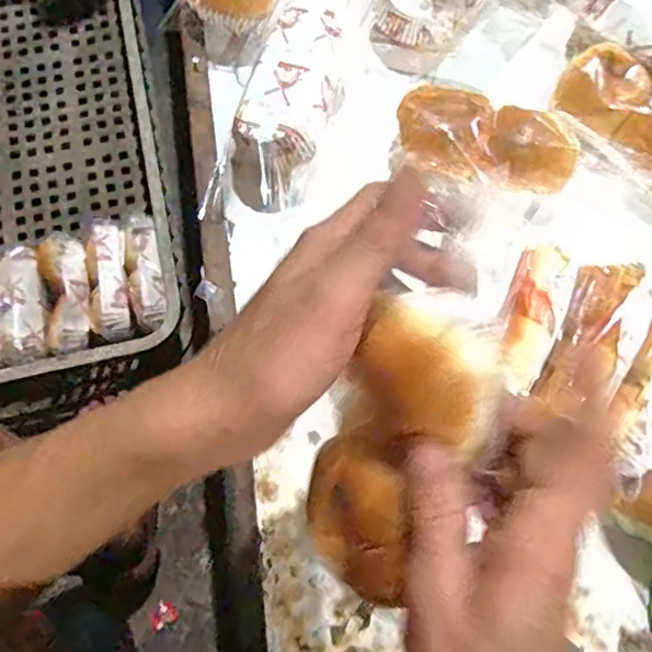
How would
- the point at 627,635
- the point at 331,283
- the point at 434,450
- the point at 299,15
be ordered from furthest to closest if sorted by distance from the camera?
the point at 299,15 → the point at 627,635 → the point at 434,450 → the point at 331,283

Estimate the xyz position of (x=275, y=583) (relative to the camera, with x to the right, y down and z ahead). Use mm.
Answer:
(-33, 170, 421)

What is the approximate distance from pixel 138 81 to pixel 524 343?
0.59 metres

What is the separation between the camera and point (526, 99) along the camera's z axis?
1.708 feet

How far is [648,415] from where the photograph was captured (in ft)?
1.31

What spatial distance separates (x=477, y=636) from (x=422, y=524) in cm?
4.0

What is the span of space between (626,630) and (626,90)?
39.9 cm

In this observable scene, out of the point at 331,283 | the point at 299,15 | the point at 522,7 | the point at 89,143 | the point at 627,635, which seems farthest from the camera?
the point at 89,143

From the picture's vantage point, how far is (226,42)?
504 millimetres

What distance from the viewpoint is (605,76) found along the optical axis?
0.48 meters

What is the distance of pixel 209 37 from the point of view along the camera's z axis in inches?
19.70

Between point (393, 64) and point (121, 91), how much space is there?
43.7cm

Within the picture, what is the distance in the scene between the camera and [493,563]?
22.8cm

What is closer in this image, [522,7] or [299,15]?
[299,15]

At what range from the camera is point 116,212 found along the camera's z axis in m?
0.78

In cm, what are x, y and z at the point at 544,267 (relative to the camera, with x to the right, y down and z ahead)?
(15.1, -4.1, 41.9)

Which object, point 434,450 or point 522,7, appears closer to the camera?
point 434,450

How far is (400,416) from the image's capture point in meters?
0.24

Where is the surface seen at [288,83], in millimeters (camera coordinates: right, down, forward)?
(-28, -183, 446)

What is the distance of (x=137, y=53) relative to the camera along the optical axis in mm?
759

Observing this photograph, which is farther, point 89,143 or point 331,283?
point 89,143

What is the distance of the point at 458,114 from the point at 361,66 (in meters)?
0.11

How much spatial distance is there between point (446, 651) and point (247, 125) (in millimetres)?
351
